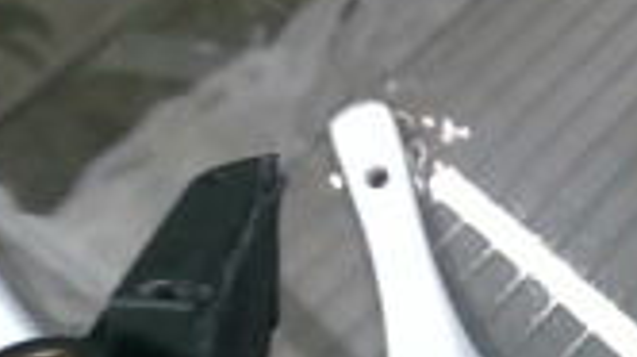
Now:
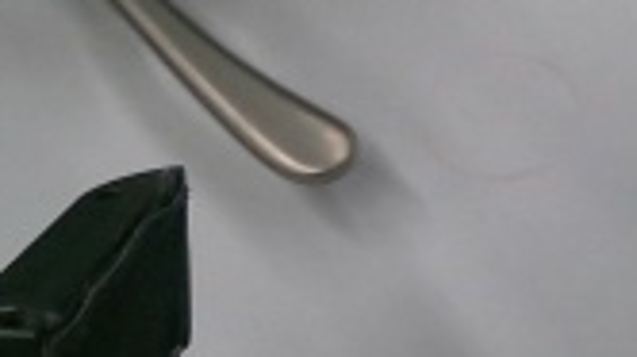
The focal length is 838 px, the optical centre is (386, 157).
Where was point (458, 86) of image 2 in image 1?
out of view
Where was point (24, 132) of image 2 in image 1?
out of view
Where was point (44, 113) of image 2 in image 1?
out of view
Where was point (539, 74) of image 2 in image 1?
out of view
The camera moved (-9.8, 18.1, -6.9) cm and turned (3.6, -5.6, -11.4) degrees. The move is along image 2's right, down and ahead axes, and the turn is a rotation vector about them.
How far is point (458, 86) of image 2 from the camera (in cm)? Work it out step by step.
In image 1: out of view, so can't triangulate
Depth ≈ 21.2 cm
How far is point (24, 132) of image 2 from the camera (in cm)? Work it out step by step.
In image 1: out of view, so can't triangulate
Depth ≈ 22.8 cm
